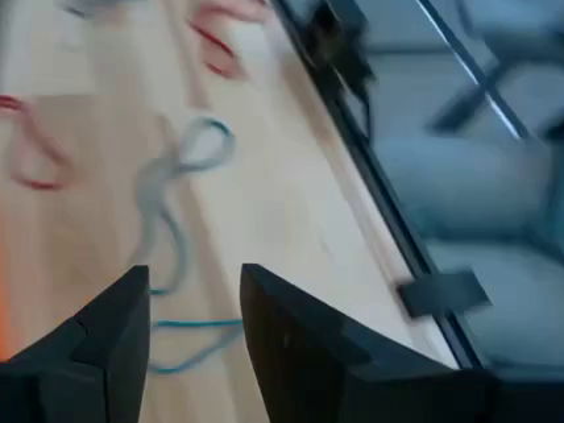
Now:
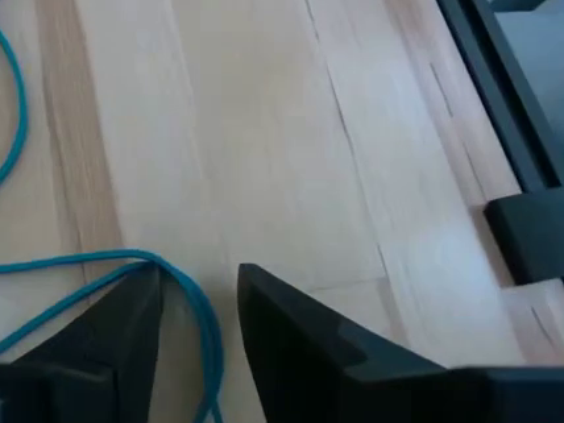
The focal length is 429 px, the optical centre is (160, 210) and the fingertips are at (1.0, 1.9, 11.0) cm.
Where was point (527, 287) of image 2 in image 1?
[419, 325]
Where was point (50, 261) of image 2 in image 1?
[204, 323]
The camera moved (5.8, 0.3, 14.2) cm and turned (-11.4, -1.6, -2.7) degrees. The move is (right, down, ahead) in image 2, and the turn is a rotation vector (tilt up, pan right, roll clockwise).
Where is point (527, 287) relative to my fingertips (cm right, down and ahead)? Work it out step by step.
Same point in image 1: (419, 325)
Lens distortion: small
Corrected for the turn = (419, 325) rotated by (11.4, 1.6, 2.7) degrees = (422, 250)
Disparity in x = 422 - 527 = -105 px
Pixels from centre = 422 - 160 = 262 px
Depth = (focal length * move right - pixels from centre * move ahead) / disparity = (429 * 5.8 - 262 * 14.2) / (-105) = (2488.2 - 3720.4) / (-105) = -1232.2 / (-105) = 11.7 cm
Right of the camera ~ 10.2 cm
Down from the camera ~ 2.2 cm
From the fingertips = (right, down, depth) - fingertips = (10.2, 2.2, 11.7) - (1.0, 1.9, 11.0) = (9.2, 0.3, 0.7) cm
Between the fingers? no
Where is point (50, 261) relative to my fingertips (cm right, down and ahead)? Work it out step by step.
Same point in image 1: (204, 323)
Lens distortion: small
Corrected for the turn = (204, 323) rotated by (11.4, 1.6, 2.7) degrees = (211, 238)
Disparity in x = 211 - 50 = 161 px
Pixels from centre = 211 - 160 = 51 px
Depth = (focal length * move right - pixels from centre * move ahead) / disparity = (429 * 5.8 - 51 * 14.2) / 161 = (2488.2 - 724.2) / 161 = 1764 / 161 = 11.0 cm
Right of the camera = (x - centre x) * depth / focal length = (50 - 160) * 11.0 / 429 = -2.8 cm
Down from the camera = (y - centre y) * depth / focal length = (261 - 210) * 11.0 / 429 = 1.3 cm
From the fingertips = (right, down, depth) - fingertips = (-2.8, 1.3, 11.0) - (1.0, 1.9, 11.0) = (-3.8, -0.6, 0.0) cm
Between the fingers? maybe
